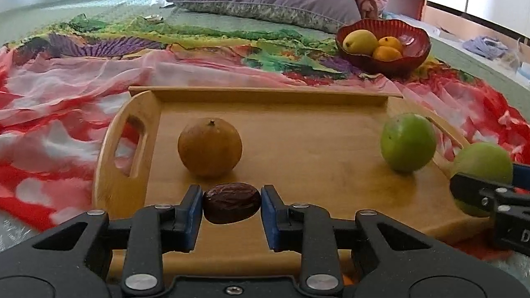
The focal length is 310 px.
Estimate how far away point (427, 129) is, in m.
0.25
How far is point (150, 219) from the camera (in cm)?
9.1
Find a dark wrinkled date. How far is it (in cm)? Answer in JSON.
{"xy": [231, 208], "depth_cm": 13.5}
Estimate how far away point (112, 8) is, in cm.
110.6
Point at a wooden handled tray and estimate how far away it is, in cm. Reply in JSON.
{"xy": [318, 122], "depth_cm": 35.2}
